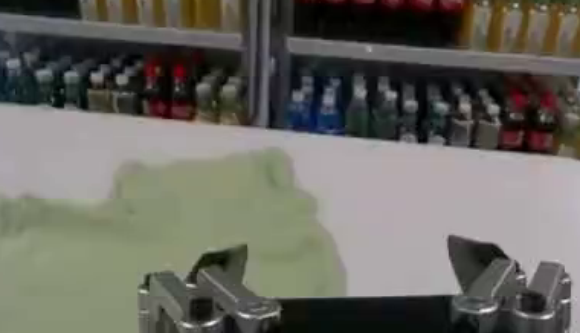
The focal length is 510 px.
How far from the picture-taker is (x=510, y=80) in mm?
1400

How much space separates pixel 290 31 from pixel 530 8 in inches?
23.39

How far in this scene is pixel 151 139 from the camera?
58.5 cm

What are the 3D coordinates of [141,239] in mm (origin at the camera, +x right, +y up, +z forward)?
(-119, -58, 424)

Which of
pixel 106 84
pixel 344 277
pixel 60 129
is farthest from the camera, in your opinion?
pixel 106 84

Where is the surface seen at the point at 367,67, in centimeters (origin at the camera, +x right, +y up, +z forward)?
(23.1, 29.3, 148.4)

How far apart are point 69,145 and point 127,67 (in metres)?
0.956

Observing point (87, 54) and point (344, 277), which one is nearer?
point (344, 277)

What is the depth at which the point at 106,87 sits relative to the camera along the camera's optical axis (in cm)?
140.0

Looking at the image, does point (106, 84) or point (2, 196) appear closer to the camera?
point (2, 196)

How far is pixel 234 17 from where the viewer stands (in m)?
1.273

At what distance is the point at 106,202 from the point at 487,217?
13.84 inches

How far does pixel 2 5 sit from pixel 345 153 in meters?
1.171

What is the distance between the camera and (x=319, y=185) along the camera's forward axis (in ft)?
1.669

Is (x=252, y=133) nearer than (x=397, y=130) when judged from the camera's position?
Yes

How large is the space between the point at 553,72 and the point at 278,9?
28.10 inches

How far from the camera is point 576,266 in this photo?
15.88 inches

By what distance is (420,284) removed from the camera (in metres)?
0.381

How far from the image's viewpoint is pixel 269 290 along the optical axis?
14.76 inches

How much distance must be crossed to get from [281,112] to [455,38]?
490 millimetres

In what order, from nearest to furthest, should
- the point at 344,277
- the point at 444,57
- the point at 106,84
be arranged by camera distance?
the point at 344,277 < the point at 444,57 < the point at 106,84

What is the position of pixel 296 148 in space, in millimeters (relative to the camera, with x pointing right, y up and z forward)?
(9, 20, 581)

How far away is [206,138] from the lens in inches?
23.45
